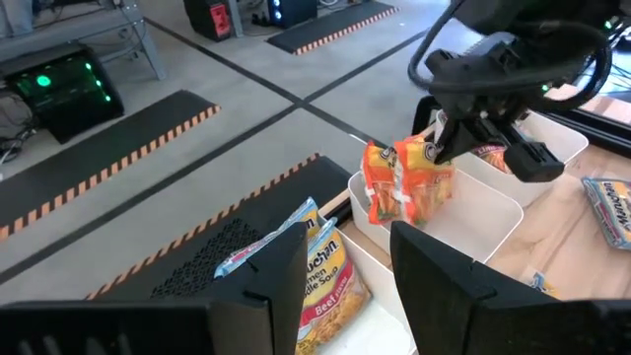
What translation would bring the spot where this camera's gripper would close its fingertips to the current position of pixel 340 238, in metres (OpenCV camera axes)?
(0.017, 0.051, 0.282)

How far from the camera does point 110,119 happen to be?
233.6cm

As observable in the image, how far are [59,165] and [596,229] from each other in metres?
2.557

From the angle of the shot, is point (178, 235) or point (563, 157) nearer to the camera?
point (563, 157)

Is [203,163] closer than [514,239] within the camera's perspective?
No

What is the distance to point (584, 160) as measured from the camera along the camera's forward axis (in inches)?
22.14

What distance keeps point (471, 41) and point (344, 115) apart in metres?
1.407

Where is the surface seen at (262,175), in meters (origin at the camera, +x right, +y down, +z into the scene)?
(-0.314, -0.031, 1.806)

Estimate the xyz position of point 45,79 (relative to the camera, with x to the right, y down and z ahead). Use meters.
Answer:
(-1.729, -0.641, 2.003)

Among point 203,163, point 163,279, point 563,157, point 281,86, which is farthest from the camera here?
point 281,86

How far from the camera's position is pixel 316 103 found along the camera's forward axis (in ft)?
7.436

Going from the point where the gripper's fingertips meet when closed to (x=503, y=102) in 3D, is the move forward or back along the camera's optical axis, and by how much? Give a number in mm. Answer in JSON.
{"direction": "forward", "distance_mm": 176}

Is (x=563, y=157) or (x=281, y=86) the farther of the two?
(x=281, y=86)

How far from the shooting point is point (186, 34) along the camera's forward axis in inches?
131.78

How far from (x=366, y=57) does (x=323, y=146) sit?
1180mm

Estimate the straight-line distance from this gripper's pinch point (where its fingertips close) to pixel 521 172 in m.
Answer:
0.243

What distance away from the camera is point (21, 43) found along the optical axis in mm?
2138

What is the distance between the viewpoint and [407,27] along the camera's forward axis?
3030 millimetres

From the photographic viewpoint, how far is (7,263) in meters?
1.527

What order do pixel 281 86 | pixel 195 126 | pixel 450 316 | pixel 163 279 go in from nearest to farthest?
pixel 450 316, pixel 163 279, pixel 195 126, pixel 281 86

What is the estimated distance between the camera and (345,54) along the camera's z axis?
2738 mm

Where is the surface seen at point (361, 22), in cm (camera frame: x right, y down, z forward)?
(42.6, -156.7, 314.8)

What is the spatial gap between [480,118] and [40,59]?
263.5 centimetres

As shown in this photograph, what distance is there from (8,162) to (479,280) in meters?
2.889

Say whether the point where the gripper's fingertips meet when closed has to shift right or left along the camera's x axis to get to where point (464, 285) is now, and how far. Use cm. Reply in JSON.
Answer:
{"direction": "right", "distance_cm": 1.9}

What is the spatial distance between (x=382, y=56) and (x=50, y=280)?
8.673ft

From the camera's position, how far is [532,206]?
19.66 inches
